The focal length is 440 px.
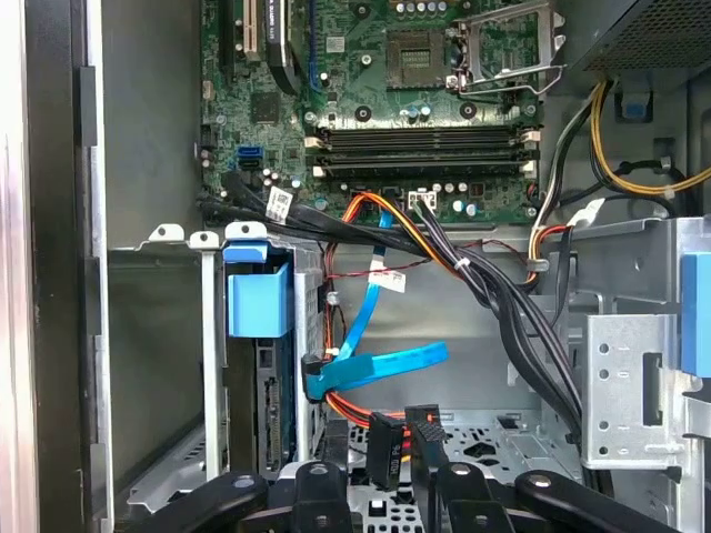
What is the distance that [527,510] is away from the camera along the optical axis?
10.9 centimetres

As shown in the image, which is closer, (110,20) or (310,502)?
(310,502)

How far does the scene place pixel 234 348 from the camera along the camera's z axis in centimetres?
18.9

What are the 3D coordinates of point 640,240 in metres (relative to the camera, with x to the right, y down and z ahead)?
(0.125, -0.014, 0.190)

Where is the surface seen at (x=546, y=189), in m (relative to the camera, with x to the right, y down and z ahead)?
(0.137, -0.059, 0.312)

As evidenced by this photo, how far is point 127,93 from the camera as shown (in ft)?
0.707

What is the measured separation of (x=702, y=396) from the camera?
166 mm

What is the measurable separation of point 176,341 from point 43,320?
11.9 cm

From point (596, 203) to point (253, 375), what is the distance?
0.648ft

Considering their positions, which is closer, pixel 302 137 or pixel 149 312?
pixel 149 312

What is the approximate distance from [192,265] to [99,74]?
0.523 feet

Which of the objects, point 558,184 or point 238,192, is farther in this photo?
point 558,184

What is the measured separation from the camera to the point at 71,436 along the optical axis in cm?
17.2

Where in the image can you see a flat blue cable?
(383, 368)

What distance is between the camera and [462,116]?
1.024ft

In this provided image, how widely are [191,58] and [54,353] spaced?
23.1 centimetres

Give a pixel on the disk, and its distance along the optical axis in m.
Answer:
(258, 305), 0.183 m

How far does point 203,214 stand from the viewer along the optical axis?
0.318 metres

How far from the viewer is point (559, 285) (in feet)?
0.808
